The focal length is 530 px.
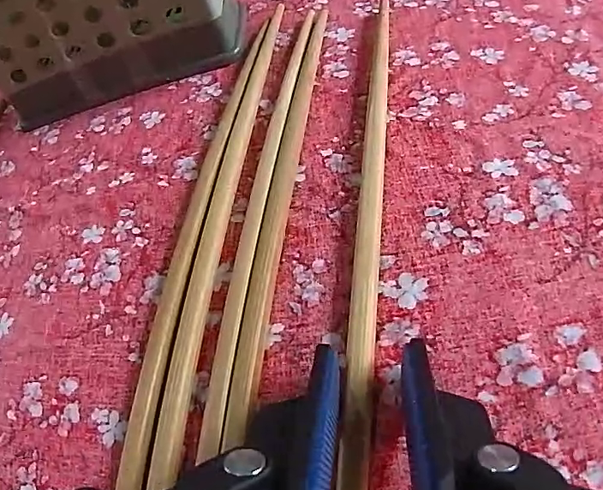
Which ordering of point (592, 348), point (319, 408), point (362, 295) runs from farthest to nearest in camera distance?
point (362, 295) > point (592, 348) > point (319, 408)

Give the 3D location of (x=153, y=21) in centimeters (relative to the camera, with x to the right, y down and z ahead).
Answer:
(-6.8, -9.7, 21.4)

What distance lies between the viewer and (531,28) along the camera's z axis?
199 mm

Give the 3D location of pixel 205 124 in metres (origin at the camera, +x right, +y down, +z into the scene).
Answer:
(-0.040, -0.049, 0.211)

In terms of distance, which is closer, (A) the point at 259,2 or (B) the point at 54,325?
(B) the point at 54,325

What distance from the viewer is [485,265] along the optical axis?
140 mm

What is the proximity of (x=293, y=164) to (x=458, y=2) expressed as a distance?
0.397 feet

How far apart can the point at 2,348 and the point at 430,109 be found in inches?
7.05

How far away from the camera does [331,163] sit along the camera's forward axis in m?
0.18

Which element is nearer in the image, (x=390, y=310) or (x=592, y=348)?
(x=592, y=348)

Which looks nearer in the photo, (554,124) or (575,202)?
(575,202)

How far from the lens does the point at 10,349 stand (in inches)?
6.61

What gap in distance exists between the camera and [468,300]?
136 millimetres

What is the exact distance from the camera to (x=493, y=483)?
0.07 meters

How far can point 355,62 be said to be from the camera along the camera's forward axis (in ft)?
0.69

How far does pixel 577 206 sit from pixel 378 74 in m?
0.09

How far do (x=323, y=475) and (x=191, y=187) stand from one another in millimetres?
129

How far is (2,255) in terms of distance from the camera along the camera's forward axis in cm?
20.1

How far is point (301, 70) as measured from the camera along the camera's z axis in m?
0.21

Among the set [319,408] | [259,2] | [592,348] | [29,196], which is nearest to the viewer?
[319,408]

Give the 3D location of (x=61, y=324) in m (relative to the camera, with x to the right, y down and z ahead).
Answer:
(-0.083, 0.027, 0.168)

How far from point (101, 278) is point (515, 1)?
0.21 m

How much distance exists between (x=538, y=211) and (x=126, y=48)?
18.8 centimetres
